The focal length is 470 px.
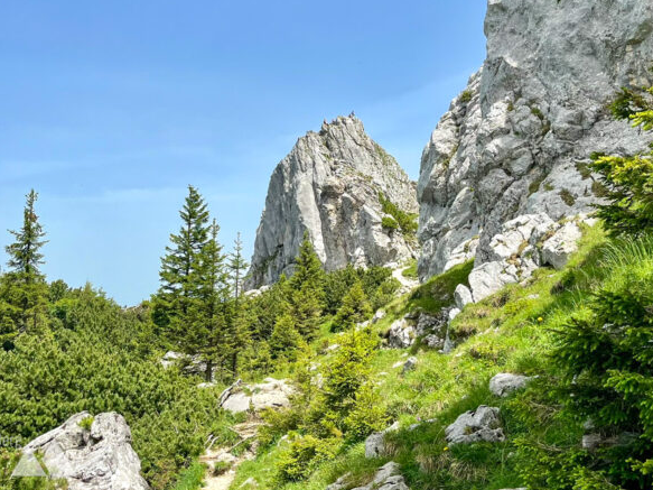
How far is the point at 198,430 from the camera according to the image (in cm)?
1892

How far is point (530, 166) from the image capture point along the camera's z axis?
37.4 meters

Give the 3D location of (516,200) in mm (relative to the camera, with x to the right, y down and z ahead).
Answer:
(15388, -3639, 37012)

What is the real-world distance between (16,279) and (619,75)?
43094mm

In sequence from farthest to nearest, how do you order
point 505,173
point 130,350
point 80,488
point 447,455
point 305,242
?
point 305,242
point 505,173
point 130,350
point 80,488
point 447,455

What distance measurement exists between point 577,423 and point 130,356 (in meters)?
22.2

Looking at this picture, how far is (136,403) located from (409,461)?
41.1 ft

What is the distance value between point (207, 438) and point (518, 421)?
594 inches

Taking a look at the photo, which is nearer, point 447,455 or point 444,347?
point 447,455

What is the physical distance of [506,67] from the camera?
41721 mm

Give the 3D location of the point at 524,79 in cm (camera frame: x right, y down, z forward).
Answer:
(1775, -1482, 4033)

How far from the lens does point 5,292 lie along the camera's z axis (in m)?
28.7

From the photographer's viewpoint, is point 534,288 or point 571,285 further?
point 534,288

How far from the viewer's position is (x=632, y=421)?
15.0ft

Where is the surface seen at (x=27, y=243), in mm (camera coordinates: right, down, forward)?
(-17941, -163, 29959)

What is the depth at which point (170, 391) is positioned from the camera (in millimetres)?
19976

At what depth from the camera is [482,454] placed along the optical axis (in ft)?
26.6

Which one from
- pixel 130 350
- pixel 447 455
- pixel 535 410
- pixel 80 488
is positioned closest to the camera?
pixel 535 410

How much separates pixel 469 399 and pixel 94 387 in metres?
12.8

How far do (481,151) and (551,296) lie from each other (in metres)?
30.3

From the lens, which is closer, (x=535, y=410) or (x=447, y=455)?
(x=535, y=410)

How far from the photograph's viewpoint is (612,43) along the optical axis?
1352 inches

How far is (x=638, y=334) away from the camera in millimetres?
4217
